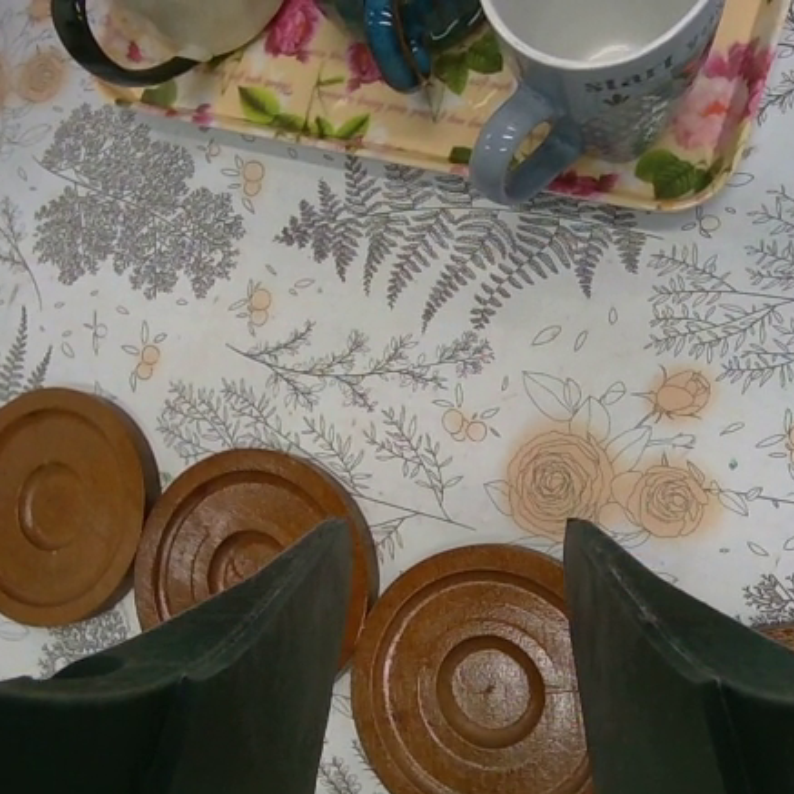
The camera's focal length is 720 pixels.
Q1. how far left or right do the fingers have to go to be in line with the coaster at (x=59, y=480)
Use cm. Roughly is fine.
A1. left 19 cm

Q2. Left or right of the claw is the grey-blue cup?
A2. right

Q3. How far forward is the grey-blue cup, measured from the fingertips along where the gripper points? Use cm. Roughly is fine.
A3. 12 cm

Q4. Along the approach axis only, how far from the fingertips to the coaster at (x=59, y=480)? Use cm. Roughly is fine.
A4. 12 cm

